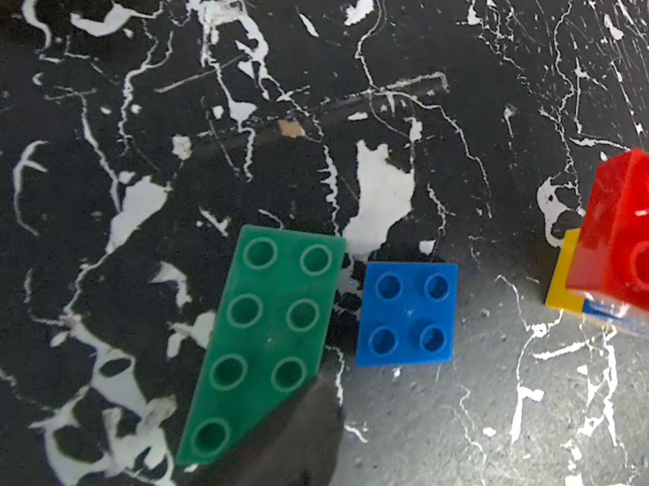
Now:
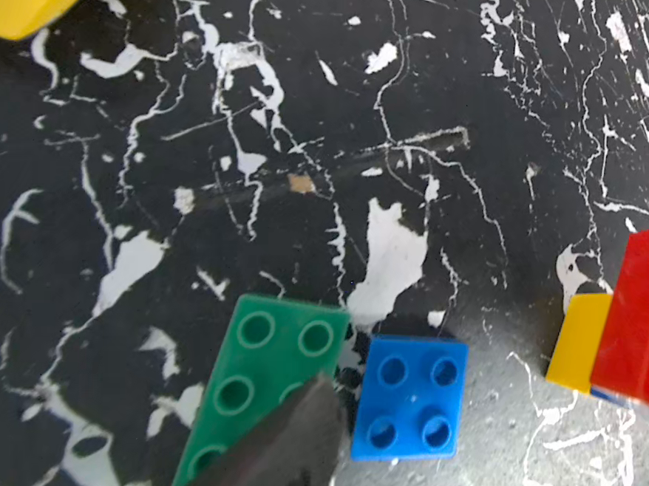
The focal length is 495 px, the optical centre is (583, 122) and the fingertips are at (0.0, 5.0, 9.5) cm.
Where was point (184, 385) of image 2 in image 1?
[197, 312]
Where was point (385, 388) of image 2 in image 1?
[383, 302]
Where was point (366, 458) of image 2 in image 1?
[369, 365]
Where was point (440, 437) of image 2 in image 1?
[437, 343]
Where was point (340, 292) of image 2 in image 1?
[335, 226]
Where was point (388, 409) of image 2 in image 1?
[386, 320]
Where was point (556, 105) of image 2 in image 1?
[530, 50]
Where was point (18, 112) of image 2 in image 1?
[17, 70]
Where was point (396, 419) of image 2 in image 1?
[394, 328]
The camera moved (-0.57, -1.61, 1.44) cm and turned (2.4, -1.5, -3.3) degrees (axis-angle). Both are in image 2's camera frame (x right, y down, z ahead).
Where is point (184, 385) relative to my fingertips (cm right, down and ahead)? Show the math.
Match in image 1: (197, 312)
Lens distortion: small
With the camera's turn undone = (197, 312) rotated by (-2.4, 1.5, 3.3) degrees = (201, 310)
Shift in y = 310 - 385 = -75 px
Pixels from centre = 310 - 122 = 188 px
Depth = (focal length * move down - pixels from centre * move ahead) / shift = (495 * (-1.61) - 188 * 1.44) / (-75) = (-796.95 - 270.72) / (-75) = -1067.67 / (-75) = 14.2 cm
Right of the camera ~ -11.4 cm
Down from the camera ~ 7.1 cm
Offset = (right, down, depth) - fingertips = (-11.4, 7.1, 14.2) - (0.0, 5.0, 9.5) = (-11.4, 2.1, 4.7) cm
Would the fingertips close on that exact spot? no
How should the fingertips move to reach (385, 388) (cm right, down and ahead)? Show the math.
Match in image 1: (383, 302)
Lens distortion: small
With the camera's turn undone = (383, 302) rotated by (-2.4, 1.5, 3.3) degrees = (384, 312)
Shift in y = 312 - 388 = -76 px
Pixels from centre = 312 - 122 = 190 px
Depth = (focal length * move down - pixels from centre * move ahead) / shift = (495 * (-1.61) - 190 * 1.44) / (-76) = (-796.95 - 273.6) / (-76) = -1070.55 / (-76) = 14.1 cm
Right of the camera ~ -5.6 cm
Down from the camera ~ 7.1 cm
Offset = (right, down, depth) - fingertips = (-5.6, 7.1, 14.1) - (0.0, 5.0, 9.5) = (-5.6, 2.1, 4.6) cm
Would the fingertips close on that exact spot? no
